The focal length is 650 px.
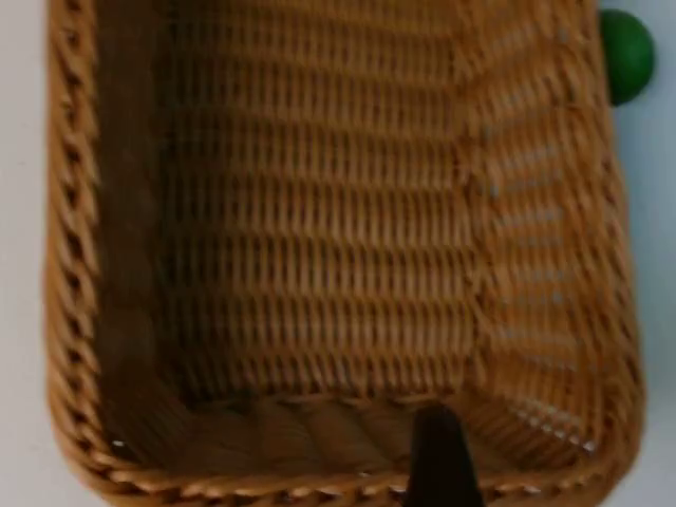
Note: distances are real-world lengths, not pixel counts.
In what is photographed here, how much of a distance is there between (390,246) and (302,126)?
66mm

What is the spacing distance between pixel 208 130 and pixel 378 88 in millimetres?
82

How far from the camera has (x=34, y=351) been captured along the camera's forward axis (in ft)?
0.799

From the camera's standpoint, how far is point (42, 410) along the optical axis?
0.241 m

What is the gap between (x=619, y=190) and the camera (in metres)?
0.258

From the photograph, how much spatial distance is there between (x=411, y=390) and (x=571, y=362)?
2.65 inches

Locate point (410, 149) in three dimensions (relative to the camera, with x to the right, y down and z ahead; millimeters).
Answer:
(32, -54, 300)

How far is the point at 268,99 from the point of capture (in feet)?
0.932

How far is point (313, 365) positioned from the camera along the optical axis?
272 mm

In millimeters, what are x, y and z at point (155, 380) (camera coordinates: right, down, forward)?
(-71, 44, 248)

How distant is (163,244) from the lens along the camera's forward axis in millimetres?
262

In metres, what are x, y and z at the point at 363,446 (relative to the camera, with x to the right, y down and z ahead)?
(0.008, 0.067, 0.239)

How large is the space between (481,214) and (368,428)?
11.3 centimetres

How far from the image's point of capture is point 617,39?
30.5cm

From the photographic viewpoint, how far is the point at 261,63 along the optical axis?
0.286 m

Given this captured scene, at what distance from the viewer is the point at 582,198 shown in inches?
10.25

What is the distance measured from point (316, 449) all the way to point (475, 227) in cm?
12.9

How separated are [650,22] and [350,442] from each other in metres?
0.286
